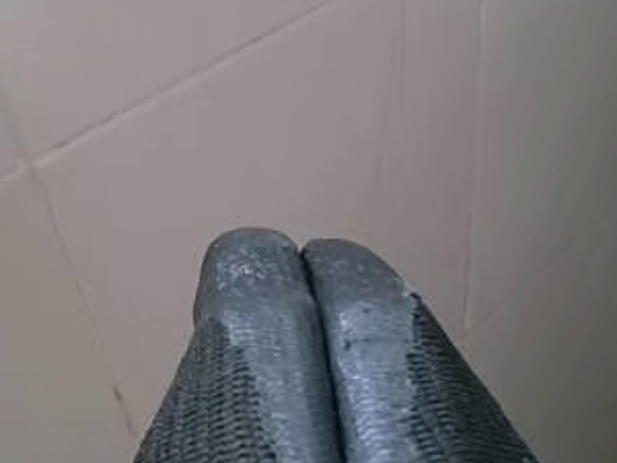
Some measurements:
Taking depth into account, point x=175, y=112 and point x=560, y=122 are 0.254 m apart.
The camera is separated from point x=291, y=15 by 0.277 m.
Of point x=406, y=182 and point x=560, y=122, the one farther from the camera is point x=560, y=122.
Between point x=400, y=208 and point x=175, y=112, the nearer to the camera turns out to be point x=175, y=112.
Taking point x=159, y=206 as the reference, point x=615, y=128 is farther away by 0.216 m.
